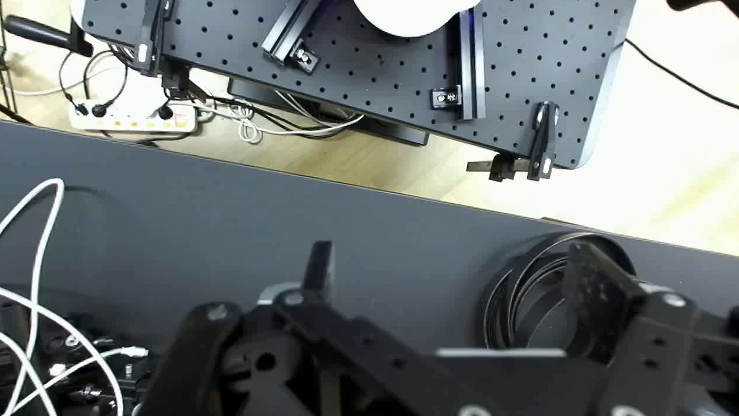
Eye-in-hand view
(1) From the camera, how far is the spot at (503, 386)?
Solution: Roughly 8.7 centimetres.
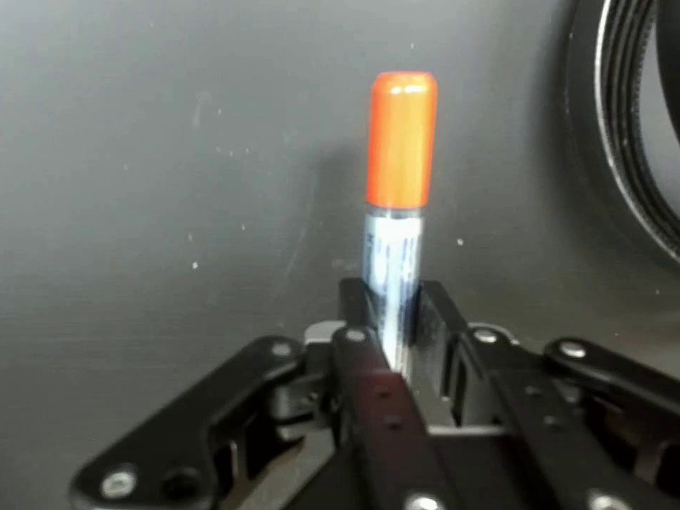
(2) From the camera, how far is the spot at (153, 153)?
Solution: Roughly 21.5 centimetres.
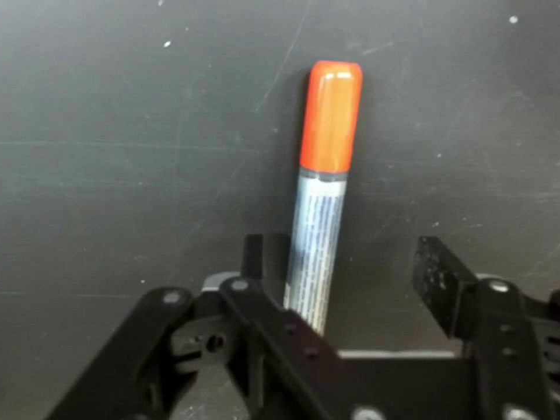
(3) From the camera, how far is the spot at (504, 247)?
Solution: Roughly 18.7 centimetres.
